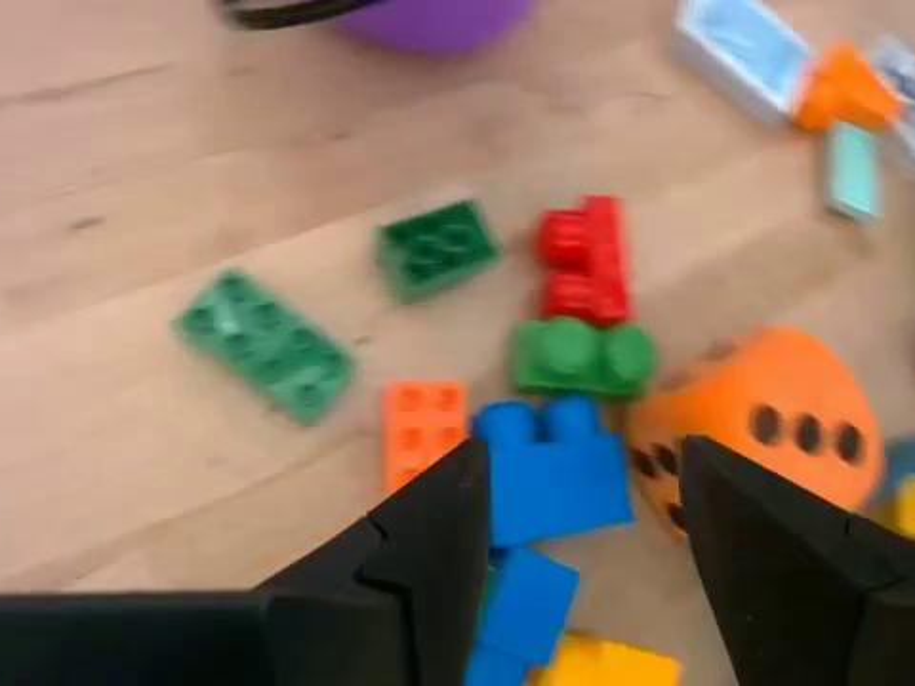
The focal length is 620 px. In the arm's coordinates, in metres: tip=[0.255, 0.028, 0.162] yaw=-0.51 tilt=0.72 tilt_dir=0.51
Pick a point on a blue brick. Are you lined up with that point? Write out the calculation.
Blue brick: at (548, 483)
Where the gripper would land, going straight down: (383, 487)
Error right in the image: about 0.060 m
Error up in the image: about 0.001 m
Image right, in the arm's axes = (cos(yaw), sin(yaw)) = (cos(-0.51), sin(-0.51)) = (0.873, -0.488)
Image up, in the arm's axes = (-sin(yaw), cos(yaw)) = (0.488, 0.873)
Move = error right * image right + error up * image up = 0.060 * (0.873, -0.488) + 0.001 * (0.488, 0.873) = (0.053, -0.028) m
Goal = tip + move = (0.255, 0.028) + (0.053, -0.028) = (0.308, 0.000) m
Distance to move = sqrt(0.053^2 + (-0.028)^2) = 0.060 m
Lined up (within 0.02 m)? 0.060 >= 0.02, so no
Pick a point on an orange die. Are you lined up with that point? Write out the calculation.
Orange die: at (769, 437)
Where the gripper would land, going straight down: (383, 487)
Error right in the image: about 0.134 m
Error up in the image: about 0.018 m
Image right, in the arm's axes = (cos(yaw), sin(yaw)) = (cos(-0.51), sin(-0.51)) = (0.873, -0.488)
Image up, in the arm's axes = (-sin(yaw), cos(yaw)) = (0.488, 0.873)
Move = error right * image right + error up * image up = 0.134 * (0.873, -0.488) + 0.018 * (0.488, 0.873) = (0.126, -0.050) m
Goal = tip + move = (0.255, 0.028) + (0.126, -0.050) = (0.381, -0.022) m
Distance to move = sqrt(0.126^2 + (-0.050)^2) = 0.136 m
Lined up (within 0.02 m)? 0.136 >= 0.02, so no
